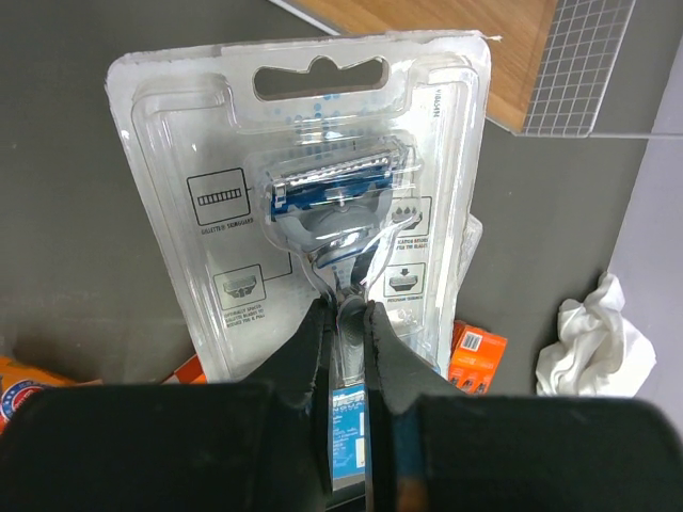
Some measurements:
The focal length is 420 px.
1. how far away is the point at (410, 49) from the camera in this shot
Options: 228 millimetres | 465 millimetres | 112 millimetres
112 millimetres
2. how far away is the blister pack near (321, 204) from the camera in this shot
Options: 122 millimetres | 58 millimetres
122 millimetres
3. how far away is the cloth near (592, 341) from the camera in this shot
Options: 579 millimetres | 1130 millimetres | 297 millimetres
579 millimetres
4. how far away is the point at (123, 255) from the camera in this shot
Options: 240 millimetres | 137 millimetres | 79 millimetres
240 millimetres
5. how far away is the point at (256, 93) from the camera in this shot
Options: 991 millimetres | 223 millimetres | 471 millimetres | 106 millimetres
106 millimetres
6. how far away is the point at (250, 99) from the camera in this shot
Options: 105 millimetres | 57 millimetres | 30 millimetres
105 millimetres
